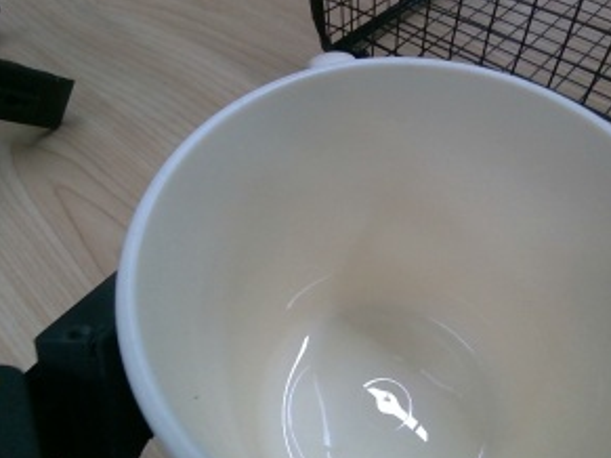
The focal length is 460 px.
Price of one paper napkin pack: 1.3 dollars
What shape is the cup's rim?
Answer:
The cup's rim is round.
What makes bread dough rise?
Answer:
Yeast
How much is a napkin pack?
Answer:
One napkin pack costs 1.3 dollars.
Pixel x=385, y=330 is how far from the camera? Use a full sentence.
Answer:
Pixel x=385, y=330 is at a depth of 5.0in.
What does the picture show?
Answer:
The picture shows a close view into an empty white cup on a wood-grain surface, with black wire mesh behind it.
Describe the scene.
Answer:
A white cup with a glossy, cream-looking inside fills much of the view, seen from above on a light wood-grain surface. A black wire mesh item sits behind it at the top right. Dark gripper parts show at the left edge.
